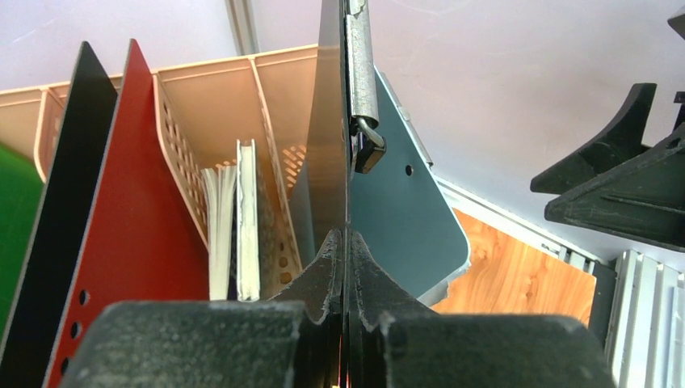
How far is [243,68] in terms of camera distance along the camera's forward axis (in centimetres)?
30.8

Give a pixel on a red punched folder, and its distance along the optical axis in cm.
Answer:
(137, 218), 22.7 cm

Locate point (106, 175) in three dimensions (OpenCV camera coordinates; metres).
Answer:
(-0.137, -0.012, 0.195)

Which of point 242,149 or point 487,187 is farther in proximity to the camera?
point 487,187

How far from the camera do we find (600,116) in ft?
1.38

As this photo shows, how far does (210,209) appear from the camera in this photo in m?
0.30

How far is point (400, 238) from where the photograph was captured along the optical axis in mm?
254

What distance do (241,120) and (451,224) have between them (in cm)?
24.0

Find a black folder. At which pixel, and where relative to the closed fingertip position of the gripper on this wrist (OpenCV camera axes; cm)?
[60, 194], offset (-15.5, -1.9, 3.8)

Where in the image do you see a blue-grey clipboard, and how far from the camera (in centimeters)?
[404, 218], 24.8 centimeters

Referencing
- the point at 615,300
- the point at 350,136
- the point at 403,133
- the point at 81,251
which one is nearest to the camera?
the point at 350,136

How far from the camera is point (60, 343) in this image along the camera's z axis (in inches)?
5.81

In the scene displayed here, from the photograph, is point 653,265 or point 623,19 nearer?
point 623,19

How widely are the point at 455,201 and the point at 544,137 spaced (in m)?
0.17

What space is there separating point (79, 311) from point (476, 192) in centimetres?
58.3

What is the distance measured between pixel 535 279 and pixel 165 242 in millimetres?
484

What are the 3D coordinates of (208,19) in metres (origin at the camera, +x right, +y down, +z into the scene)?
(-0.222, -0.282, 0.549)

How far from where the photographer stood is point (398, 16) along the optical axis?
45.7 centimetres

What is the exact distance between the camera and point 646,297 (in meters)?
0.50

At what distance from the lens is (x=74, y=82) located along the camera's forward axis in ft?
0.73
